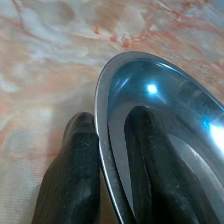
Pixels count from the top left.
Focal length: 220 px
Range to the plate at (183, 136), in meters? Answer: 0.197 m
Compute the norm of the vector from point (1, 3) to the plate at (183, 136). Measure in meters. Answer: 0.223 m
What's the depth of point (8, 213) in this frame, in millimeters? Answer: 107 mm
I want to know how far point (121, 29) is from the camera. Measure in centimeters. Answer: 30.0 cm
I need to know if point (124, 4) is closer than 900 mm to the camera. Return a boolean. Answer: true
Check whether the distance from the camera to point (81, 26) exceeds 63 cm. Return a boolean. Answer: false
